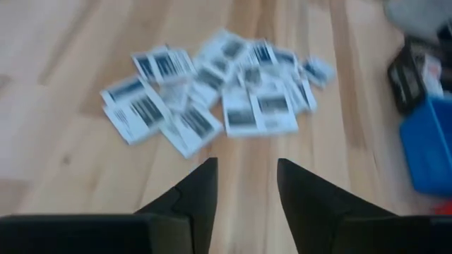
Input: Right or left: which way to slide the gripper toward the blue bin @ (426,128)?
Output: right
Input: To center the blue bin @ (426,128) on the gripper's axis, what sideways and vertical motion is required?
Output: right 223 mm, then down 38 mm
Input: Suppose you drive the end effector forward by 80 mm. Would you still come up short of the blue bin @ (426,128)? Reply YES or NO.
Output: YES
